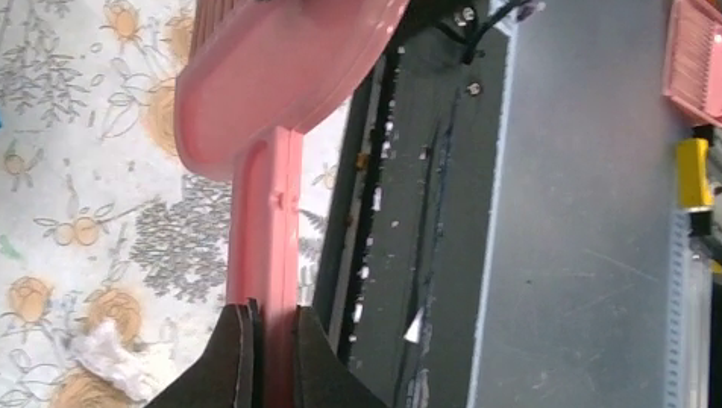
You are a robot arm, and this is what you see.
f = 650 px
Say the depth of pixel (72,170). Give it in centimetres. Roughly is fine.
28 centimetres.
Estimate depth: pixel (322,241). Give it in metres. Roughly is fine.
0.39 metres.
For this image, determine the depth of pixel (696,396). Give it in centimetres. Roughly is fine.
76 centimetres.
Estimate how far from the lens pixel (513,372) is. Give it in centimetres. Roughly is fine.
51 centimetres.
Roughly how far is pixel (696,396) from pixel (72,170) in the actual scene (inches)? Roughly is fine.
29 inches.
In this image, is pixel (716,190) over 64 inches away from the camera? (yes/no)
No.
